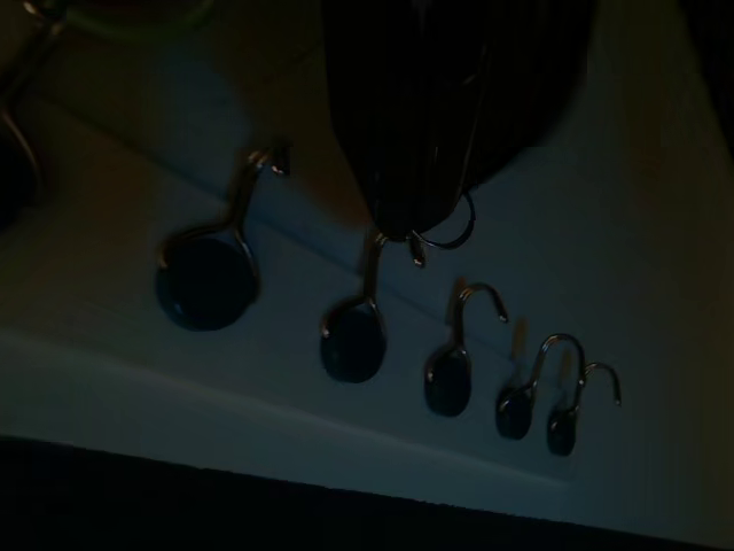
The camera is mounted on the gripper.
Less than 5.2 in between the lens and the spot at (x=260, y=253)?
Yes.
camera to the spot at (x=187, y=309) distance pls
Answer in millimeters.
92
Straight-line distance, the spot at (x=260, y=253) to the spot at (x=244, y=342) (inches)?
0.8
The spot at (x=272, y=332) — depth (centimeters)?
10.7
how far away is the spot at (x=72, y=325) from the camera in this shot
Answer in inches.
3.2
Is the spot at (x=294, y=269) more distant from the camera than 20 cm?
No.
